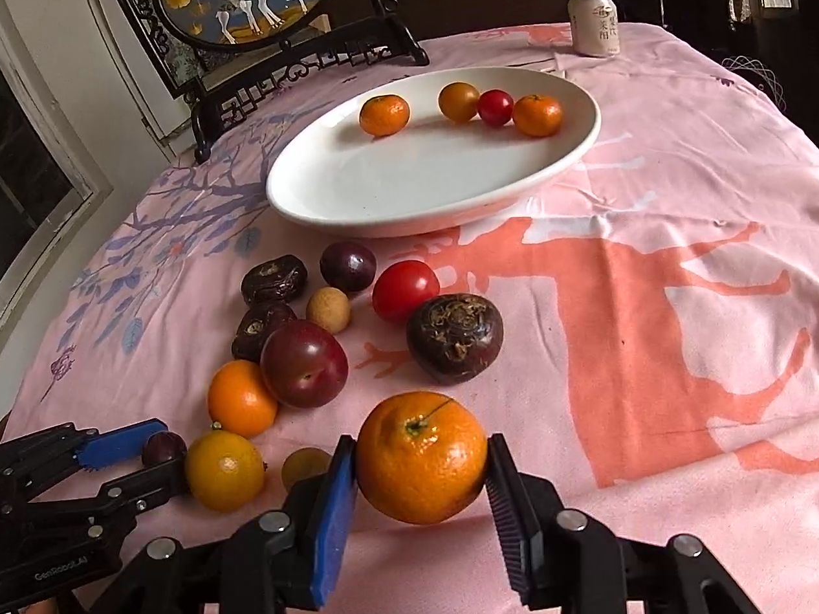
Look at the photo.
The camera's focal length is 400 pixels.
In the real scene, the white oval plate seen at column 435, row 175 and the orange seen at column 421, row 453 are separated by 218 mm, point to point.
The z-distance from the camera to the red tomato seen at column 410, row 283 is 182 mm.
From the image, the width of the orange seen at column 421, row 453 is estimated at 36 mm.
